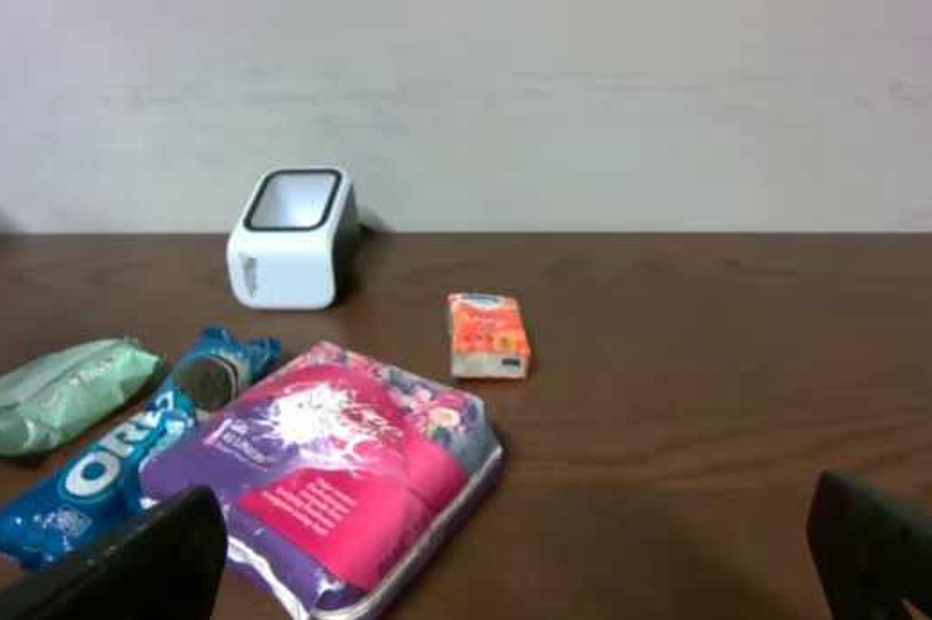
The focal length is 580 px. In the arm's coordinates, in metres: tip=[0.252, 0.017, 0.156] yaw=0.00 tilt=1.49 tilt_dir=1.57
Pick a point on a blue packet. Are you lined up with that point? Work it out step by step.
Blue packet: pixel (86, 499)
Spot straight below the gripper: below the image
Offset right in the image ≈ -0.207 m
Offset up in the image ≈ 0.133 m
Image right, in the arm's axes = (cos(yaw), sin(yaw)) = (cos(0.00), sin(0.00)) = (1.000, 0.000)
Image up, in the arm's axes = (-sin(yaw), cos(yaw)) = (0.000, 1.000)
Move = offset right × image right + offset up × image up = -0.207 × (1.000, 0.000) + 0.133 × (0.000, 1.000) = (-0.207, 0.133) m
New position = tip + move = (0.252, 0.017) + (-0.207, 0.133) = (0.045, 0.150) m
Distance to move = √((-0.207)² + 0.133²) = 0.246 m
Lined up (within 0.02 m)? 0.246 ≥ 0.02, so no
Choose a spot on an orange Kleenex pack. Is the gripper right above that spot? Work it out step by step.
Orange Kleenex pack: pixel (488, 332)
Spot straight below the gripper: below the image
Offset right in the image ≈ -0.018 m
Offset up in the image ≈ 0.267 m
Image right, in the arm's axes = (cos(yaw), sin(yaw)) = (cos(0.00), sin(0.00)) = (1.000, 0.000)
Image up, in the arm's axes = (-sin(yaw), cos(yaw)) = (0.000, 1.000)
Move = offset right × image right + offset up × image up = -0.018 × (1.000, 0.000) + 0.267 × (0.000, 1.000) = (-0.018, 0.267) m
New position = tip + move = (0.252, 0.017) + (-0.018, 0.267) = (0.234, 0.284) m
Distance to move = √((-0.018)² + 0.267²) = 0.268 m
Lined up (within 0.02 m)? 0.268 ≥ 0.02, so no
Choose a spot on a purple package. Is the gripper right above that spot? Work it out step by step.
Purple package: pixel (345, 459)
Spot straight below the gripper: below the image
Offset right in the image ≈ -0.075 m
Offset up in the image ≈ 0.126 m
Image right, in the arm's axes = (cos(yaw), sin(yaw)) = (cos(0.00), sin(0.00)) = (1.000, 0.000)
Image up, in the arm's axes = (-sin(yaw), cos(yaw)) = (0.000, 1.000)
Move = offset right × image right + offset up × image up = -0.075 × (1.000, 0.000) + 0.126 × (0.000, 1.000) = (-0.075, 0.126) m
New position = tip + move = (0.252, 0.017) + (-0.075, 0.126) = (0.177, 0.143) m
Distance to move = √((-0.075)² + 0.126²) = 0.147 m
Lined up (within 0.02 m)? 0.147 ≥ 0.02, so no
